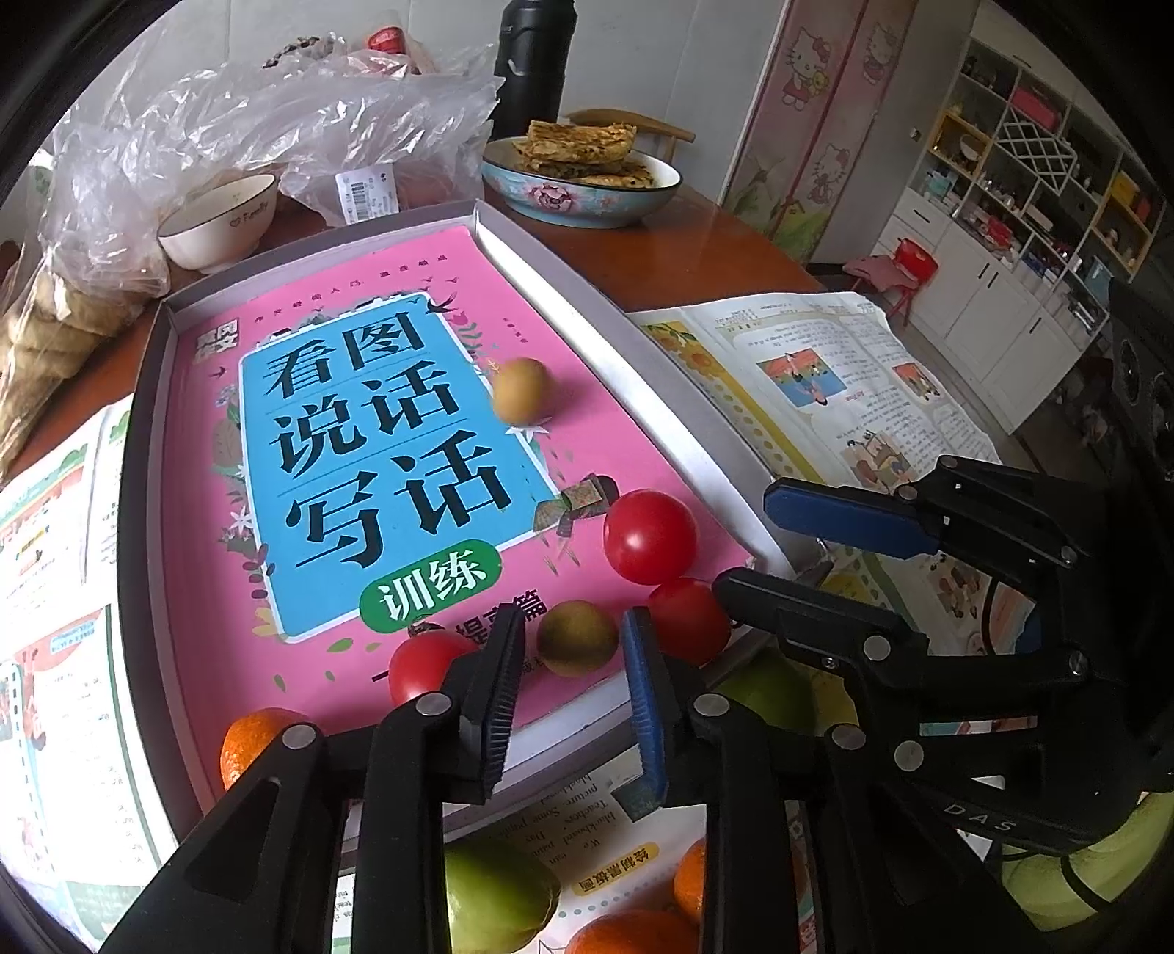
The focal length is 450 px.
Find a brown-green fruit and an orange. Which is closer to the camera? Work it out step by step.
Brown-green fruit: at (577, 637), depth ≈ 12.5 cm
Orange: at (254, 741), depth ≈ 8.1 cm
Compare the depths: 8.1 < 12.5
Closer to the camera: orange
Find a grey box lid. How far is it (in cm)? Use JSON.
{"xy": [557, 287], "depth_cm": 22.3}
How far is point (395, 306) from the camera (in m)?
0.224
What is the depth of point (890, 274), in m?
1.927
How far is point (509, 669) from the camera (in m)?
0.097
